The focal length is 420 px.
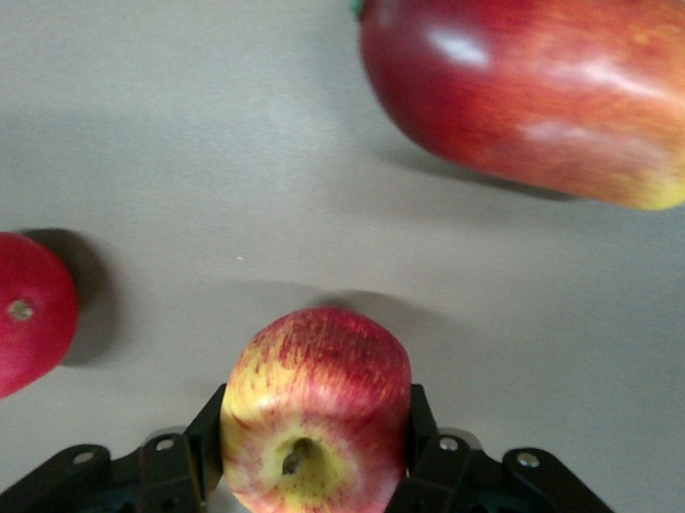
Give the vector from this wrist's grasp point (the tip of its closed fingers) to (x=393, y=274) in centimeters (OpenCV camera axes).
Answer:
(3.2, -5.6, 2.2)

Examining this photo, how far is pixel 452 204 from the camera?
0.575ft

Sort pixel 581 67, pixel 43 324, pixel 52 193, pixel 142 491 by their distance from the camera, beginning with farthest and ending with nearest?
pixel 52 193 → pixel 43 324 → pixel 581 67 → pixel 142 491

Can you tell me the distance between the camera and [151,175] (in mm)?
190

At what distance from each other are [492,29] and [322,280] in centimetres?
12.0

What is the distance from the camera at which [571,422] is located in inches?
7.58

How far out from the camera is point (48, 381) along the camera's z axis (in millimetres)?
230

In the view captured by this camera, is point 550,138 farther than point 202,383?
No

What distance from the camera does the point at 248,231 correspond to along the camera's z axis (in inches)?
7.50

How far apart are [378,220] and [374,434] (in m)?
0.09

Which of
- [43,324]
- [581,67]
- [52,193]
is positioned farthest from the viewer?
[52,193]

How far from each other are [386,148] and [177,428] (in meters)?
0.18

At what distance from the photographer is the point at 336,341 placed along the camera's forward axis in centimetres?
13.2

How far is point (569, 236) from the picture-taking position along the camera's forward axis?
0.563 feet

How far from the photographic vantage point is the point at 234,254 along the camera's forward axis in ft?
0.64

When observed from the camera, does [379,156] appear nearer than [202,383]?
Yes

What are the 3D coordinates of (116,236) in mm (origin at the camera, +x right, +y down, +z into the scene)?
(-112, -12, 201)

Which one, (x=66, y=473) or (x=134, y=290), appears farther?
(x=134, y=290)

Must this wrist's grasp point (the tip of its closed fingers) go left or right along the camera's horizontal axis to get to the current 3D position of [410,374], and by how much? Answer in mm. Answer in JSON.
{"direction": "right", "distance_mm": 32}

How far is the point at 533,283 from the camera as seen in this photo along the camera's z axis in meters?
0.18

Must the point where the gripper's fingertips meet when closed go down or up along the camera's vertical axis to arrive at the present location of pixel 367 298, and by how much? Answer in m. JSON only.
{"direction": "up", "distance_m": 0.045}

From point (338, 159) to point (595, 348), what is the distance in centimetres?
14.0

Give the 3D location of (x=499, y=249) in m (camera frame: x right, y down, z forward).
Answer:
(0.066, -0.005, 0.177)

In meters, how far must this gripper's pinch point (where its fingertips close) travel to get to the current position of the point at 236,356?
0.07

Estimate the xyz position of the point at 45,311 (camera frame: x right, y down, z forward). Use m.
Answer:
(-0.127, 0.021, 0.174)

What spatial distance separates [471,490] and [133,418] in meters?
0.20

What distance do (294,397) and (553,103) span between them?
0.11m
